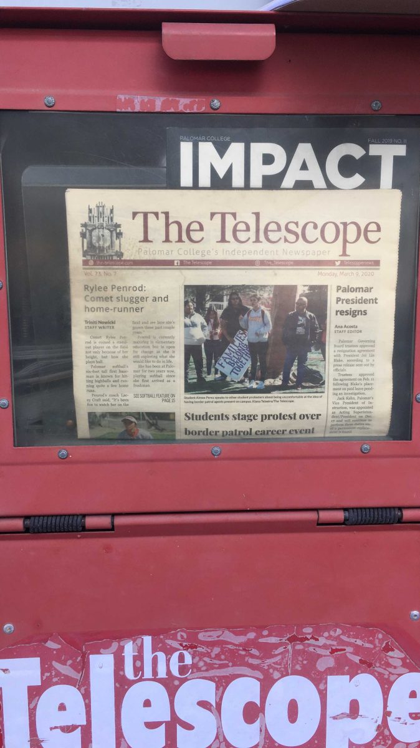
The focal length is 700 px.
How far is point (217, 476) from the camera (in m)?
0.64
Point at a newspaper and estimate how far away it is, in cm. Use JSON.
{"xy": [232, 313], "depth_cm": 62.0}
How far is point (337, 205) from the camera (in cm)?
61.0
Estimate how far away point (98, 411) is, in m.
0.63
